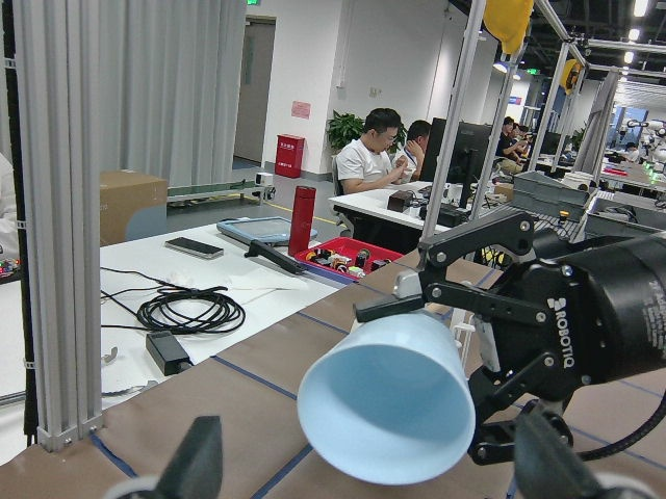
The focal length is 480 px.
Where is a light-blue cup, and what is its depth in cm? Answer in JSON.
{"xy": [387, 408], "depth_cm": 28.3}
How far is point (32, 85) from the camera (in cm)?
41.3
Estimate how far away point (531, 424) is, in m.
0.137
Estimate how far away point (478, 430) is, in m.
0.284
